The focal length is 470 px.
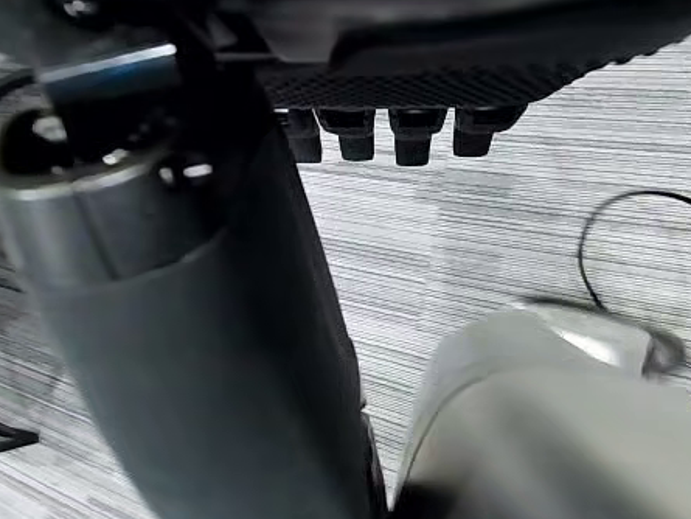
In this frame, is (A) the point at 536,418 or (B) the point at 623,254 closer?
(A) the point at 536,418

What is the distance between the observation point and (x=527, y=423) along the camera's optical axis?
0.182 meters

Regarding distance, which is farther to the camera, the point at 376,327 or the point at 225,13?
the point at 376,327

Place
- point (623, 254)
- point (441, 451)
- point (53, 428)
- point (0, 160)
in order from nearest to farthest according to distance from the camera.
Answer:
point (0, 160)
point (441, 451)
point (623, 254)
point (53, 428)

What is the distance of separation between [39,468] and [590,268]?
109.3 centimetres

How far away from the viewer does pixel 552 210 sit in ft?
2.022

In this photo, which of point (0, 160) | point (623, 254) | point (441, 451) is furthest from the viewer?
point (623, 254)

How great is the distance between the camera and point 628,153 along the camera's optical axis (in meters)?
0.584

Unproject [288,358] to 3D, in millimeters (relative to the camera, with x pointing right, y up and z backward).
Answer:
(-8, -14, -66)

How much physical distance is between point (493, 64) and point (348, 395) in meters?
0.057

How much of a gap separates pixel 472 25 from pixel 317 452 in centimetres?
6.5

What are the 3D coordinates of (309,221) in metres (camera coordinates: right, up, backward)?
(-0.005, 0.006, -0.069)

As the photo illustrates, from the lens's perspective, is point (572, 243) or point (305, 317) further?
point (572, 243)

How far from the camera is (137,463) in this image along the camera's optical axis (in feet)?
0.227

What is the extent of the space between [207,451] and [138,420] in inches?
0.40

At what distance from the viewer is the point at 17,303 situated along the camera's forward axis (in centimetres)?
109.0

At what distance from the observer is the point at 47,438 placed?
99.2cm

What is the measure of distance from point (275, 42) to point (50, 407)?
115.2 centimetres

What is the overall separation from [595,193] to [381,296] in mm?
335

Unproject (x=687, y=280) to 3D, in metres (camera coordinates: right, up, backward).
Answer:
(0.423, -0.026, -0.543)

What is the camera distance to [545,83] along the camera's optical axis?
7.0 centimetres

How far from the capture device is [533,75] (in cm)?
6.7

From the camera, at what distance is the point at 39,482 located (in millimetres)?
988
